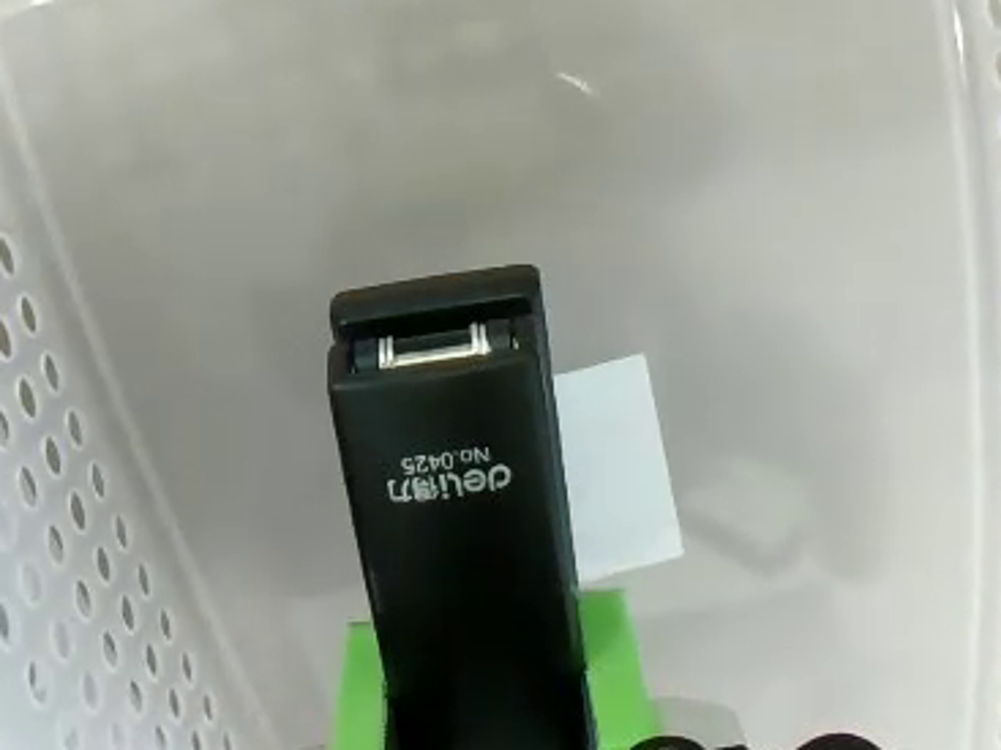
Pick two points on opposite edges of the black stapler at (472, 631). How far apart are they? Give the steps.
Actual span ≈ 2.7 cm
Edge pixels: (379, 643), (580, 618)
Span in pixels = √((580 − 379)² + (643 − 618)²) = 203 px
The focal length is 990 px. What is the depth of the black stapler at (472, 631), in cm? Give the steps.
Depth = focal length × actual span / span in pixels = 990 × 2.7 / 203 = 13.2 cm
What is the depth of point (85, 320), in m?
0.18
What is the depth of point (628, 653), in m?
0.13
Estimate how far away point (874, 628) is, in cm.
23.2
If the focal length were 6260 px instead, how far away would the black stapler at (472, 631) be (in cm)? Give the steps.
Depth = focal length × actual span / span in pixels = 6260 × 2.7 / 203 = 83.3 cm
